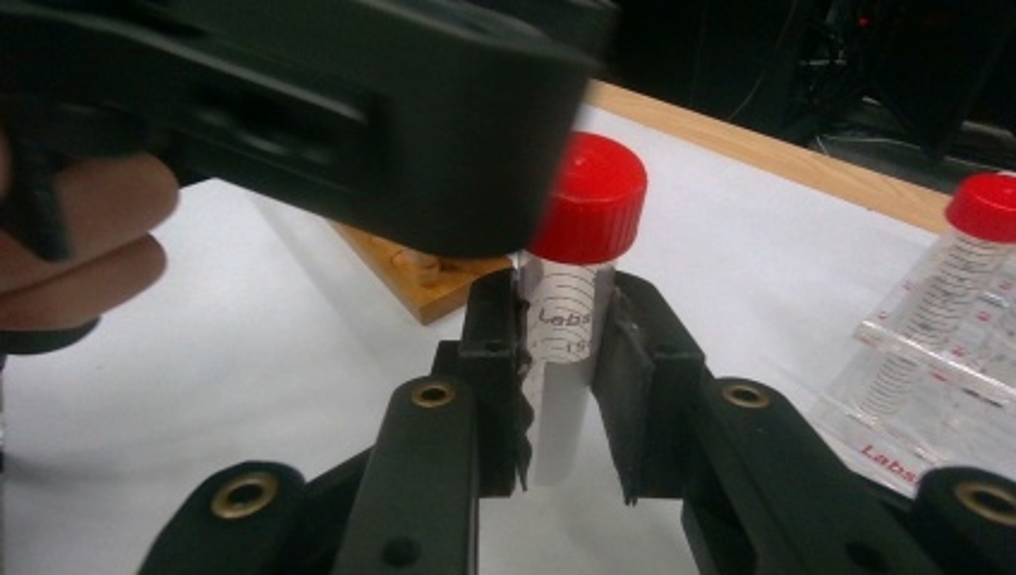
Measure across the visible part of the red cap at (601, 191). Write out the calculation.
Real size ≈ 1.8 cm
Endpoints: (573, 265), (620, 144)
Apparent size = √((620 − 573)² + (265 − 144)²) = 130 px
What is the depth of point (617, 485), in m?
0.222
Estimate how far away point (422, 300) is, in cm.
29.9
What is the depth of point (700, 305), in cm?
30.1
